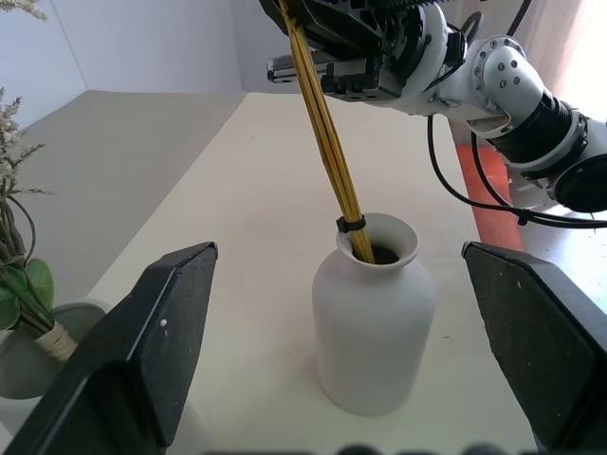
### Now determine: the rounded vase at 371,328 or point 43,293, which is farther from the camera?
The rounded vase at 371,328.

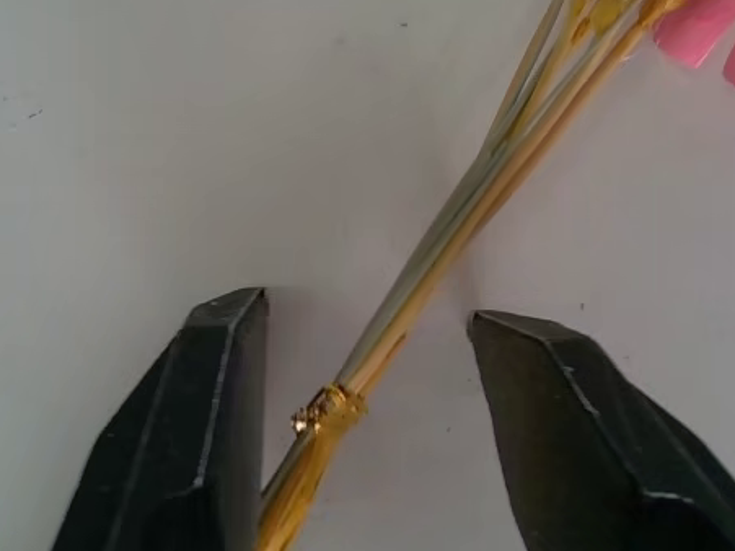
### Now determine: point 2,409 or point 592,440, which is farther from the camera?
Point 2,409.

